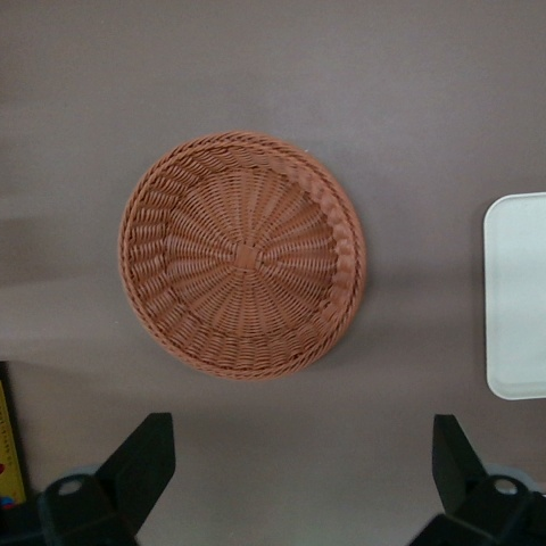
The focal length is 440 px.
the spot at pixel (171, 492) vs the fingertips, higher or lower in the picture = Lower
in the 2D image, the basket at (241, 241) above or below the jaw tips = Above
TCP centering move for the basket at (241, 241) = Left: 11 centimeters, up: 3 centimeters
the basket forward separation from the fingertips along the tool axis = 40 centimeters
